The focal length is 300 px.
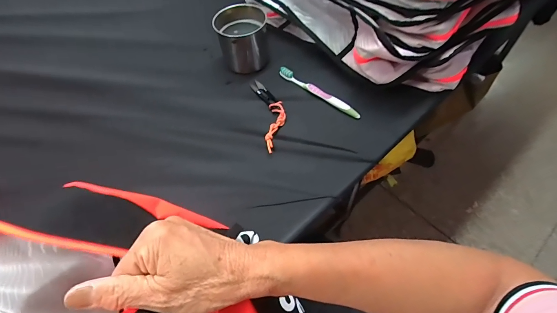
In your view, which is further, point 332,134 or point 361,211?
point 361,211

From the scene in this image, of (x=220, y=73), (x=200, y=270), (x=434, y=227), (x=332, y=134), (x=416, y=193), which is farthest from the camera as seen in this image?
(x=416, y=193)

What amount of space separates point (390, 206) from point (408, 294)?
1.006 m

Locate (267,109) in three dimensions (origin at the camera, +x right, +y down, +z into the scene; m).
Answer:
(-0.021, -0.088, 0.548)

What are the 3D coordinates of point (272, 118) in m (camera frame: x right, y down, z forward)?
(-0.011, -0.069, 0.533)

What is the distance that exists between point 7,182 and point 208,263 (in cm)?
59.0

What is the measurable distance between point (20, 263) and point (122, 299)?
28.9 centimetres

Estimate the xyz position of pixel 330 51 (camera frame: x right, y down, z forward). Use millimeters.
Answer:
(103, -205, 579)

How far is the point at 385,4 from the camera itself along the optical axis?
1.662ft

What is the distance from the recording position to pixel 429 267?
24.5 cm

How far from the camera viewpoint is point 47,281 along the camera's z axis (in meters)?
0.368

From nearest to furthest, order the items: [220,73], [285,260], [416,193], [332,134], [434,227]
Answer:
[285,260] → [332,134] → [220,73] → [434,227] → [416,193]

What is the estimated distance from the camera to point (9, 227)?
24.9 centimetres

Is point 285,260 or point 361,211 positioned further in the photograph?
point 361,211

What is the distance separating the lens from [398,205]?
3.915ft

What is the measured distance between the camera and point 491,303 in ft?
0.779

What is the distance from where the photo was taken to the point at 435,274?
0.243m

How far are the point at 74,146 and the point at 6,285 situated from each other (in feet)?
1.149

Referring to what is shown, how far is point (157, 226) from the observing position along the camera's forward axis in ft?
0.701

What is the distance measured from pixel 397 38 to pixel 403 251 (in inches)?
15.33

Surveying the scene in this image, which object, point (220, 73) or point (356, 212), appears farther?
point (356, 212)

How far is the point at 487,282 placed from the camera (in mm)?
241

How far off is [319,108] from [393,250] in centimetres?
34.1
